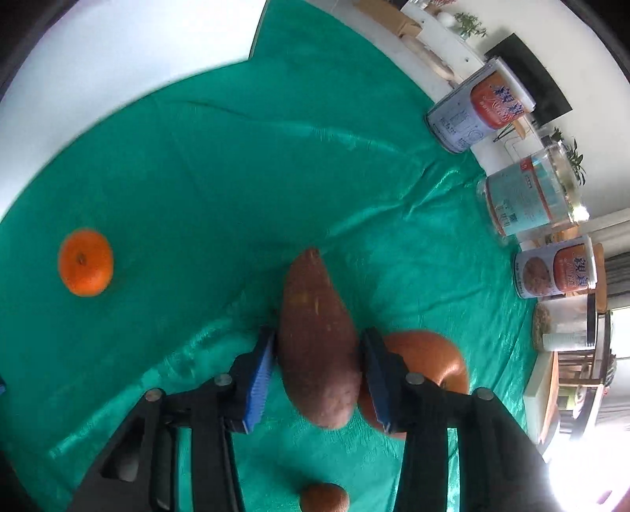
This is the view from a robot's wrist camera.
Prompt: From the gripper camera's point of view, where exactly is the brown sweet potato? Please answer with x, y, z in centimetres using the axes x right, y down, z forward.
Response: (-0.1, 2.9, 10.1)

